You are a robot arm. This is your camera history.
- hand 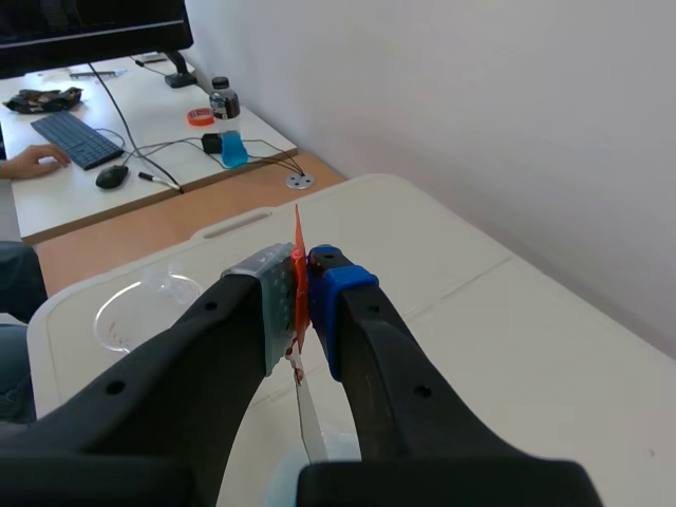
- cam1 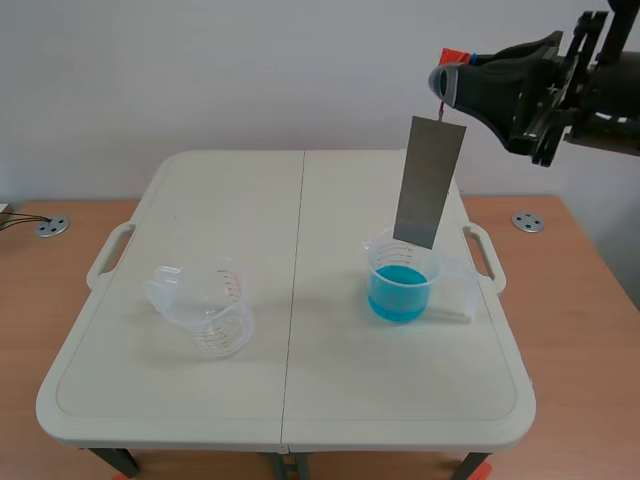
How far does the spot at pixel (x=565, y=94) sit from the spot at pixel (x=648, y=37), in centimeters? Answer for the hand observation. 10.6 centimeters
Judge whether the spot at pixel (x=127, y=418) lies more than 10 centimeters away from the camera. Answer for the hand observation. no
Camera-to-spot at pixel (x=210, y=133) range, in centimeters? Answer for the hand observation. 113.6 centimeters
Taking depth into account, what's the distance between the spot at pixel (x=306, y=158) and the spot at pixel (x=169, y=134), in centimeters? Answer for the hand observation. 44.7 centimeters
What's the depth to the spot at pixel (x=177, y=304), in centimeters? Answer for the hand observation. 40.7 centimeters
